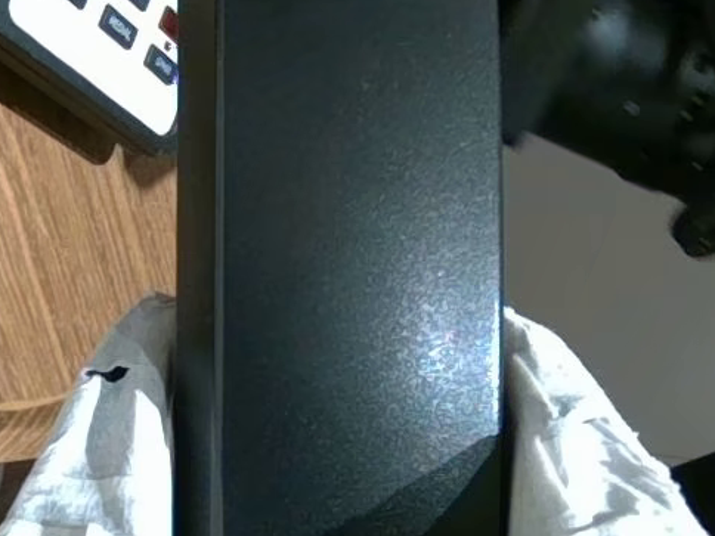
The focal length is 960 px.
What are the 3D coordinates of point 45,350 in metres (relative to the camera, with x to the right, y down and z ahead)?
(-0.105, 0.027, 0.311)

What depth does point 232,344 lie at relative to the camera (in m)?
0.092

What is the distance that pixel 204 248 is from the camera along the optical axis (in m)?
0.095

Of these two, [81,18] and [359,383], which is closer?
[359,383]

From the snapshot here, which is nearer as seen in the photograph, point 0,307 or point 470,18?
point 470,18

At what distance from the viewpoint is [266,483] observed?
91mm

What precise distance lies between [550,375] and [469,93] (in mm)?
30

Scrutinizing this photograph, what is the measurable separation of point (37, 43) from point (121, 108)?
1.44 inches

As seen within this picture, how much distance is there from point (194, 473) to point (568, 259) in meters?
0.961

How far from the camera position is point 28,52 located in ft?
0.854

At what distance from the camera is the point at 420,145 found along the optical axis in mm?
100

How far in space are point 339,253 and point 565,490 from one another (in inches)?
1.22

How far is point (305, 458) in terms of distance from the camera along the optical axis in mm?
92

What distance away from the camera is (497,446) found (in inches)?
3.81

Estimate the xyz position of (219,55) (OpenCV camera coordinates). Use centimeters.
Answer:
(-1.4, -2.1, 9.7)

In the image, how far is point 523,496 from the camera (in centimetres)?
9.0

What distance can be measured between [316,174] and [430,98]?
0.046ft

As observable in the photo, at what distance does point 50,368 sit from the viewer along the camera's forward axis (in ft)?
1.029

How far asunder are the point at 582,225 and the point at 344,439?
3.154 feet

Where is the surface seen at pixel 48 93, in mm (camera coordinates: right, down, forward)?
(-92, -51, 282)

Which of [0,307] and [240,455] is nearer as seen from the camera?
[240,455]
